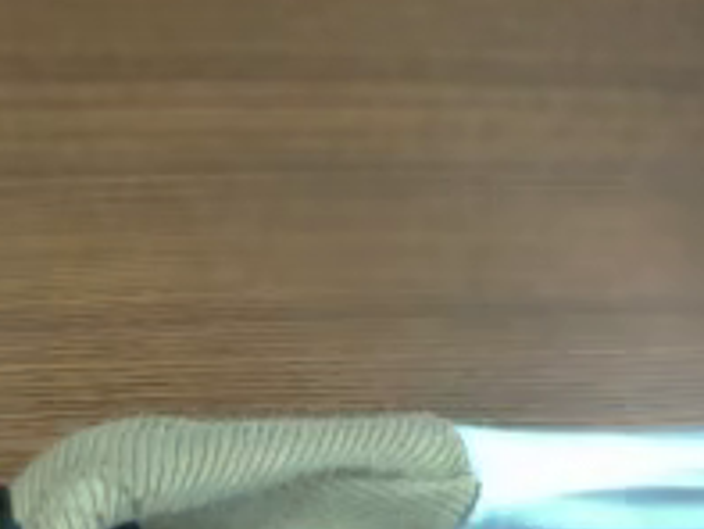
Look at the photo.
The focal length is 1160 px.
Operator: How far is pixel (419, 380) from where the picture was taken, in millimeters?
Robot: about 434 mm
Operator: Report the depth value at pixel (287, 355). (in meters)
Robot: about 0.42 m
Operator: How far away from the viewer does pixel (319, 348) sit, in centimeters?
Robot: about 43 cm
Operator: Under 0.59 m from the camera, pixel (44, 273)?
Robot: yes
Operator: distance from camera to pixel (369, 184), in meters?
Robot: about 0.46 m
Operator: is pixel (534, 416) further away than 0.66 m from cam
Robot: no
